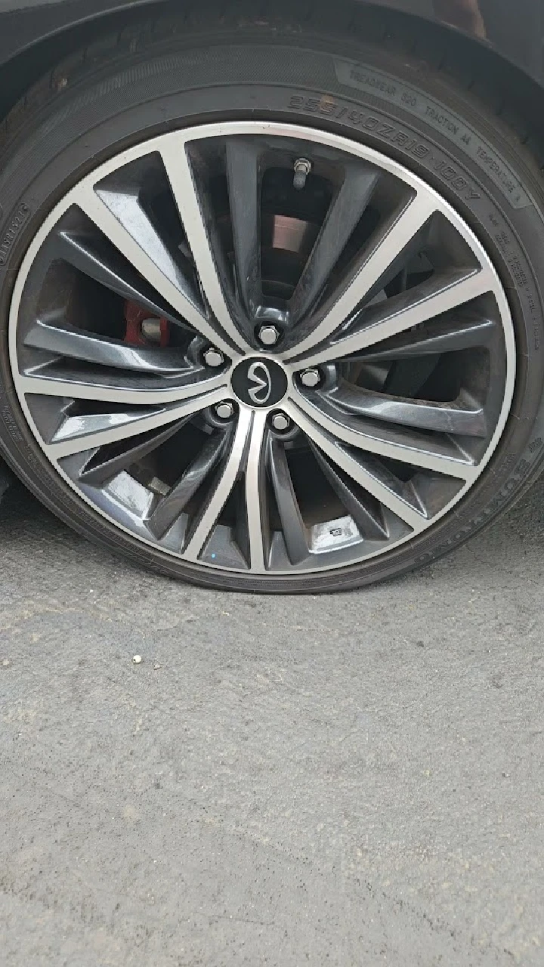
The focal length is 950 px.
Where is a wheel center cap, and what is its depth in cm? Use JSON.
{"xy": [259, 382], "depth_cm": 100.1}
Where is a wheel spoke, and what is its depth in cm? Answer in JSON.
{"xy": [200, 237], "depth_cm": 91.0}
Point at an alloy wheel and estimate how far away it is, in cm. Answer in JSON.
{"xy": [261, 346], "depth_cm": 97.8}
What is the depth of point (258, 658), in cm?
103.7
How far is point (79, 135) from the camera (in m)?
0.879
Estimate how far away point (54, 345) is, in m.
0.981
